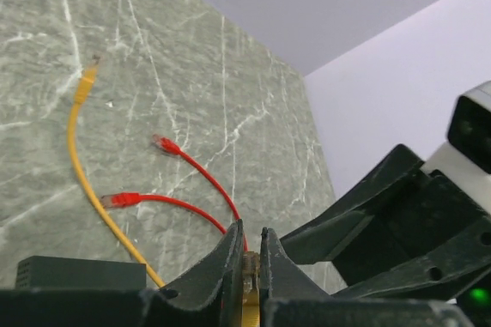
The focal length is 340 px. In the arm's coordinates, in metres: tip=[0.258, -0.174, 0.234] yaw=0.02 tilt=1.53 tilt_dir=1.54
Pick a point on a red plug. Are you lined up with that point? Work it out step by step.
Red plug: at (124, 199)
Spot straight below the gripper: (31, 314)
Error right in the image ~ 0.040 m
Error up in the image ~ 0.127 m
Image right, in the arm's axes = (cos(yaw), sin(yaw)) = (cos(0.02), sin(0.02)) = (1.000, 0.020)
Image up, in the arm's axes = (-sin(yaw), cos(yaw)) = (-0.020, 1.000)
Move = error right * image right + error up * image up = 0.040 * (1.000, 0.020) + 0.127 * (-0.020, 1.000) = (0.037, 0.128) m
Goal = tip + move = (0.258, -0.174) + (0.037, 0.128) = (0.295, -0.046) m
Distance to move = sqrt(0.037**2 + 0.128**2) = 0.133 m
Lined up (within 0.02 m)? 0.133 >= 0.02, so no
